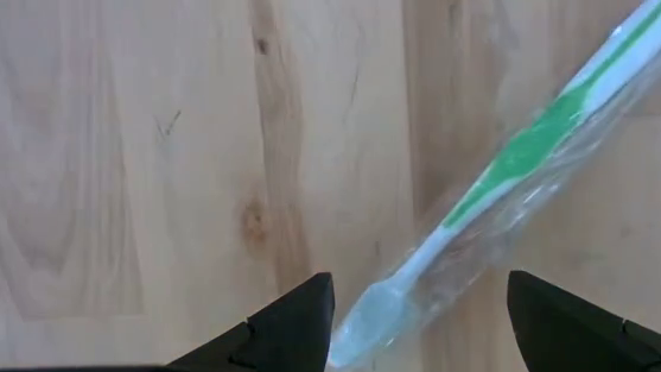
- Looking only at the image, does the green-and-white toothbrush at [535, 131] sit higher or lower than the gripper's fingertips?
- Higher
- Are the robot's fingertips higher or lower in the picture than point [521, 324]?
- Higher
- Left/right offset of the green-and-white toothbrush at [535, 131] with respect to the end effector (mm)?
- Right 37 millimetres
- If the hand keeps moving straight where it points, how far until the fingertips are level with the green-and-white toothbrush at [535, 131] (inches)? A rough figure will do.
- 1 inch
